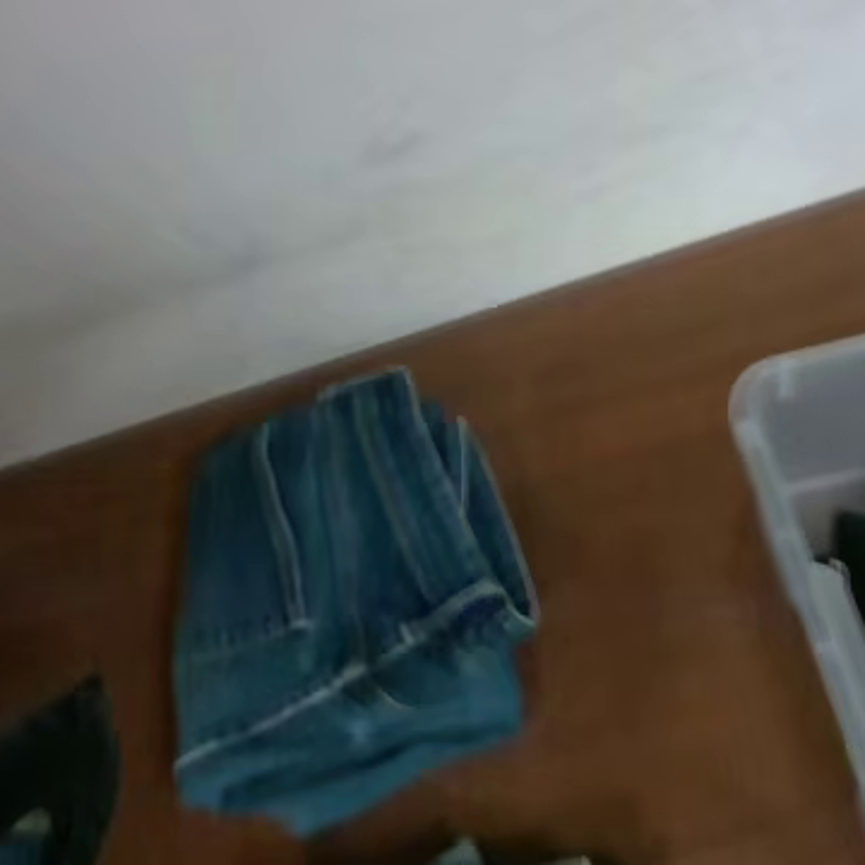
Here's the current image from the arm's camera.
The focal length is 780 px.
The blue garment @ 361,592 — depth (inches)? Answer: Estimated at 18.4 in.
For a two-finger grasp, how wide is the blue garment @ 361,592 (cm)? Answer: roughly 22.8 cm
